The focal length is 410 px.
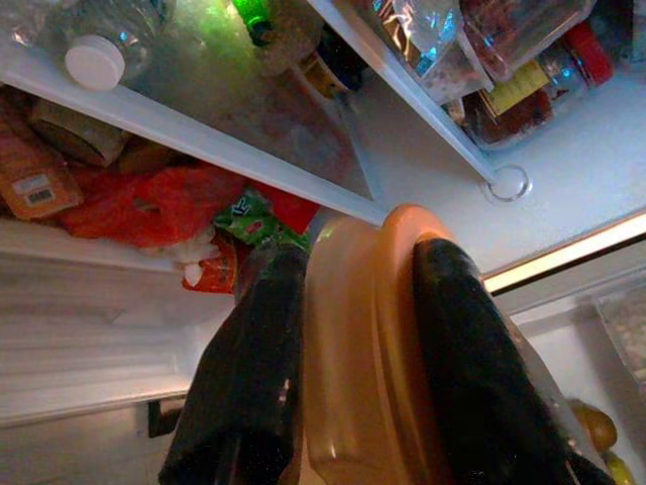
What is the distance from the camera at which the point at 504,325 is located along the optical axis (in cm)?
6.5

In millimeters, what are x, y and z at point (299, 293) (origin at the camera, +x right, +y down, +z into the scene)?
(-5, 9, 74)

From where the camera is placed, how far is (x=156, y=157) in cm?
45.6

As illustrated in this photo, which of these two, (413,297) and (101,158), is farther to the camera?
(101,158)

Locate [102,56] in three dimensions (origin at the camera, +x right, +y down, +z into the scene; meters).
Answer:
(-0.137, -0.112, 0.251)

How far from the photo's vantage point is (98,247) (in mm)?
470

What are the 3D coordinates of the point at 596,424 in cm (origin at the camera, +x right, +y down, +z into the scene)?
(26.4, 18.1, 40.4)

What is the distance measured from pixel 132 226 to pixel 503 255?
445 mm

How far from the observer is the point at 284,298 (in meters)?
0.070

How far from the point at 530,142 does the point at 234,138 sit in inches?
14.32

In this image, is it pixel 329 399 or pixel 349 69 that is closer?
pixel 329 399

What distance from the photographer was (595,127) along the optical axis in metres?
0.479

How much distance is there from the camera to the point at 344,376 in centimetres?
6.8

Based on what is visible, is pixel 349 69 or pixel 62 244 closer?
pixel 62 244

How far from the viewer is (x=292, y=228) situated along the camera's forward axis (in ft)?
1.779

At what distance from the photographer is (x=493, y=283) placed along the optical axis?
515 mm

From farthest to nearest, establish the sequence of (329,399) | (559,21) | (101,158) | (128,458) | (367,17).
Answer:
(128,458)
(101,158)
(559,21)
(367,17)
(329,399)

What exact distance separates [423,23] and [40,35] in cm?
23.8

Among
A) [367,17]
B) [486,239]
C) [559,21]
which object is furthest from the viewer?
[486,239]

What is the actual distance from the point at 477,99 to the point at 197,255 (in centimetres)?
37.5

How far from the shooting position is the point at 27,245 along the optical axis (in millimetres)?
418

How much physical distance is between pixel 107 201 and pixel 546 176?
1.664 ft
